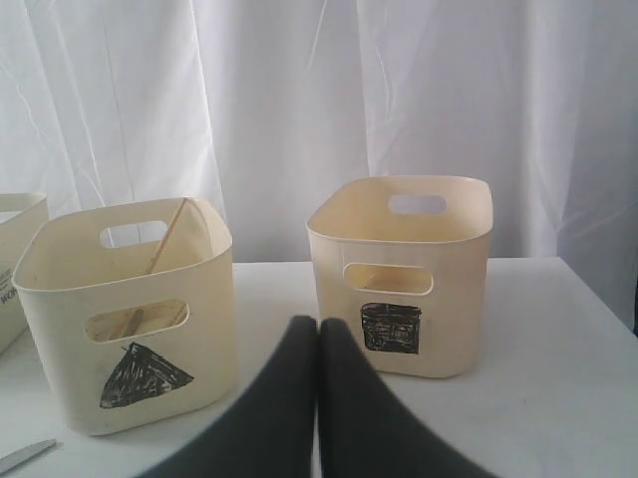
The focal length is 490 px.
**Question:** Should the triangle bin at (60, 329) go left or right, in this view, to end up in line with the gripper?
**Answer:** Right

**Question:** Which way, left or right, should the triangle bin at (60, 329) be dragged across the image to reach the square bin at (459, 289)?
**Answer:** Right

**Question:** Moving 40cm along the pointing direction, do the gripper's fingertips overshoot the triangle bin at (60, 329)? Answer yes or no.
**Answer:** Yes

